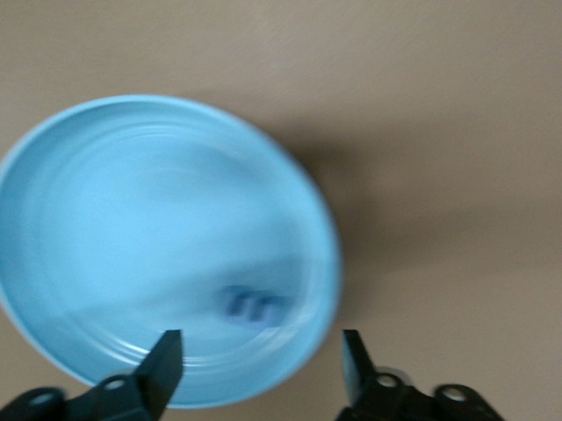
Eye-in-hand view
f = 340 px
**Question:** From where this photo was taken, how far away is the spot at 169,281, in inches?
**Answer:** 8.4 inches

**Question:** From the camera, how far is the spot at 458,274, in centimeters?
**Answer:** 21.2 centimeters

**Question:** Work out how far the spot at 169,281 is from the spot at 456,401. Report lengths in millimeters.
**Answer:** 167 millimeters

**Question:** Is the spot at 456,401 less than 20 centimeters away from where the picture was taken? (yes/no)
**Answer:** yes

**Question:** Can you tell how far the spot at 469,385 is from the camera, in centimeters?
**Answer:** 23.9 centimeters

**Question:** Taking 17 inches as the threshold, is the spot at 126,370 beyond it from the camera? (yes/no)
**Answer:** no

